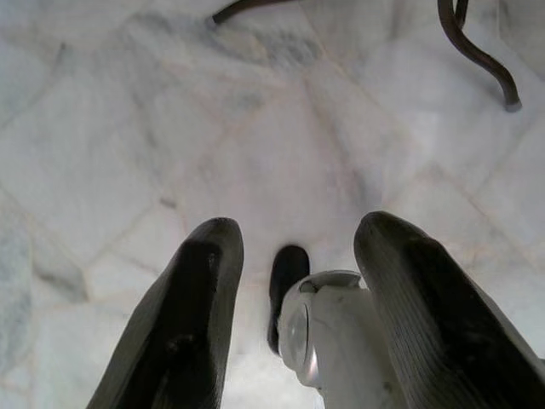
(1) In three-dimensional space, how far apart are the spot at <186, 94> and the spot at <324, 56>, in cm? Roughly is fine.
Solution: 28 centimeters
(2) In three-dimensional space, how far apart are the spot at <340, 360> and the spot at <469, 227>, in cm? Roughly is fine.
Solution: 56 centimeters
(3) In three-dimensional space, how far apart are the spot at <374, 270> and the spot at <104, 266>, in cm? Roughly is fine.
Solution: 65 centimeters
